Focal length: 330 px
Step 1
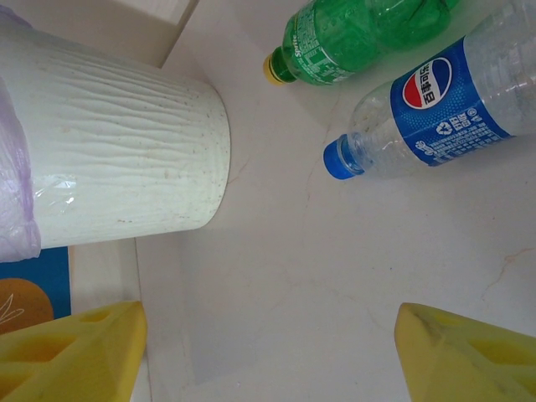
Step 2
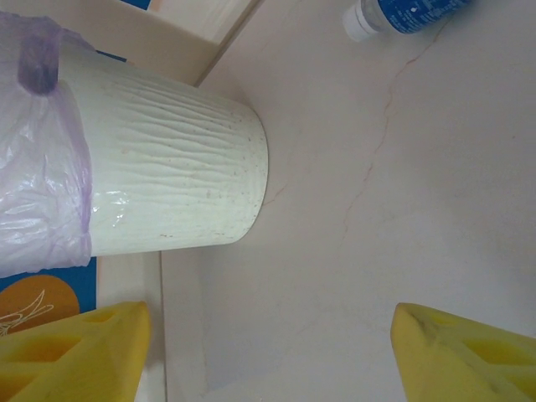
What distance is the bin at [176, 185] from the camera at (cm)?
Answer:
36
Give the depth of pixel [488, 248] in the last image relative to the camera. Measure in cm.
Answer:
22
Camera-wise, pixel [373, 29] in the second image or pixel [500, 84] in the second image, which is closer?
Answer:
pixel [500, 84] in the second image
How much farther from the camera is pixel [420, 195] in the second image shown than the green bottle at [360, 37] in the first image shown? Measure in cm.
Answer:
6
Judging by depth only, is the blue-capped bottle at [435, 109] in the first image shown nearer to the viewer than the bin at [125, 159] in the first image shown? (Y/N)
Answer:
Y
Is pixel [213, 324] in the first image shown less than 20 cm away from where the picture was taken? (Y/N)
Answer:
N
